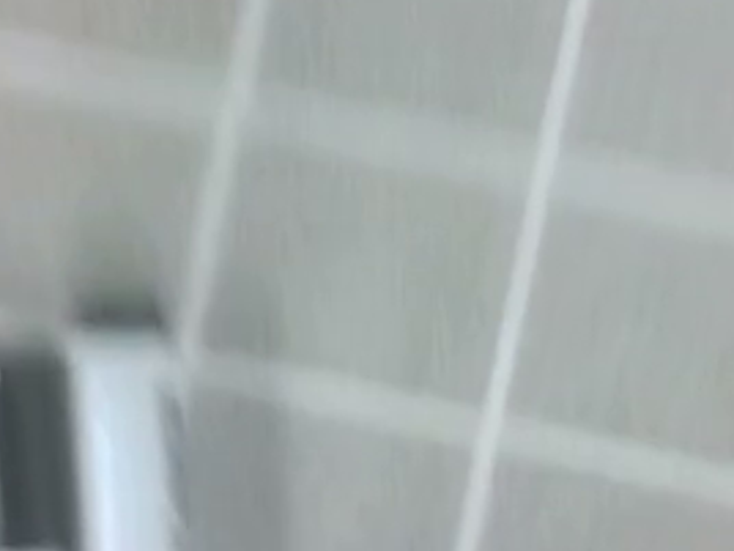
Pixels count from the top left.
If I'm looking through this camera, how far away is the point at 83,198?
A: 7.1 centimetres
B: 13.7 centimetres
C: 26.6 centimetres
C
What depth does the camera see the point at 349,1 at?
A: 26.3 centimetres
B: 16.7 centimetres
C: 41.3 centimetres
D: 10.6 centimetres
A
Is the point at 113,86 less than 10 centimetres out from the lens?
A: No
B: Yes
A
The point at 428,396: less than 36 centimetres from camera?
A: No
B: Yes
B
Tell me how far into the scene the point at 283,322 sits, measured from the camera.
A: 14.6 centimetres
B: 26.2 centimetres
B
